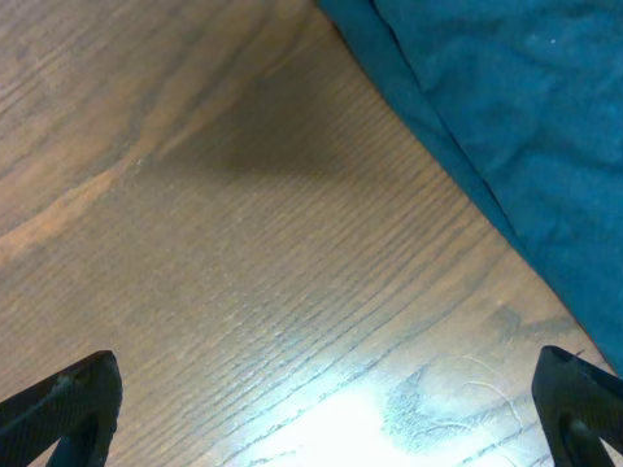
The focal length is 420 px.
The distance between the lens and the spot at (342, 288) is 0.230 metres.
The distance between the lens and the spot at (469, 186) is 0.227 metres.
The distance between the lens and the navy garment located at (587, 130) is 0.224 metres.
The distance between the lens and the spot at (219, 278) is 0.234 metres.
The distance between the lens and the spot at (230, 25) is 0.238 metres.
The distance between the lens and the spot at (464, 406) is 0.225 metres.
Looking through the camera, the spot at (508, 156) is about 0.225 metres away.
